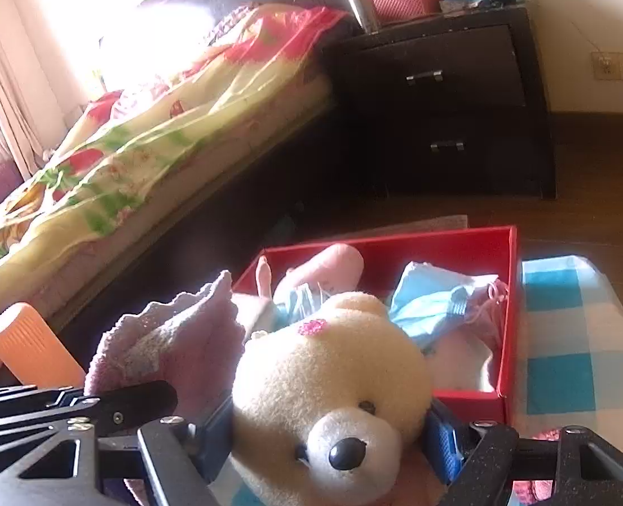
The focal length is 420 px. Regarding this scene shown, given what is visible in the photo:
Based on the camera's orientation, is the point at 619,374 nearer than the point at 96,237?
Yes

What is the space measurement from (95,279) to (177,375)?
0.524 meters

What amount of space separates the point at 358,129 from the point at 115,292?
2.533 ft

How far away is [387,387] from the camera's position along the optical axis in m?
0.110

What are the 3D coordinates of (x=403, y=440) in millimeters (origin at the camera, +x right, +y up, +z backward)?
(25, -51, -104)

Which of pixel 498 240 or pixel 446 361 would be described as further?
pixel 498 240

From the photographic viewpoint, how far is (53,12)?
81.66 inches

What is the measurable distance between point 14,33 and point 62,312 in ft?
9.890

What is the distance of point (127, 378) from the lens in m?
0.168

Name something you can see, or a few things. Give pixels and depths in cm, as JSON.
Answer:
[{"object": "teddy bear", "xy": [331, 391], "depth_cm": 10.7}]

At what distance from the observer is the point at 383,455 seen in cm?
9.1

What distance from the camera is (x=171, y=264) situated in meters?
0.738

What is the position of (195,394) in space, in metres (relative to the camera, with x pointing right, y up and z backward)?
(-0.060, -0.070, -0.199)

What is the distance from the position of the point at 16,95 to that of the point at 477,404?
3262 millimetres

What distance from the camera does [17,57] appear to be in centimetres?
225.7

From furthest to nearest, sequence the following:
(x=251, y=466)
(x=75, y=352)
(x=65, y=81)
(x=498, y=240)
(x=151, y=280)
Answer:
(x=65, y=81) → (x=151, y=280) → (x=75, y=352) → (x=498, y=240) → (x=251, y=466)

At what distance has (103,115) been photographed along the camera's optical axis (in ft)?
4.853

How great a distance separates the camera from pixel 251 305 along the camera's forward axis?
0.342 m
